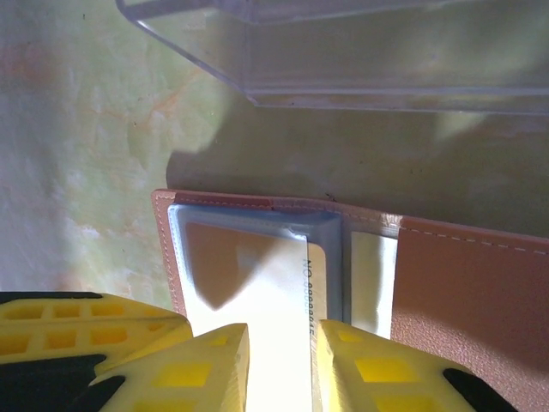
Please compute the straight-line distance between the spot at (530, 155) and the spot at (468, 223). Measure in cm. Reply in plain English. Estimated: 2.0 cm.
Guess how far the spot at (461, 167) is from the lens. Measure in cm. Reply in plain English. It's 8.2 cm away.
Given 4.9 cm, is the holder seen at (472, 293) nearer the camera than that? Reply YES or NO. NO
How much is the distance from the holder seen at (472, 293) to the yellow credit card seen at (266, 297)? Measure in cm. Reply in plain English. Best guess: 5.8 cm.
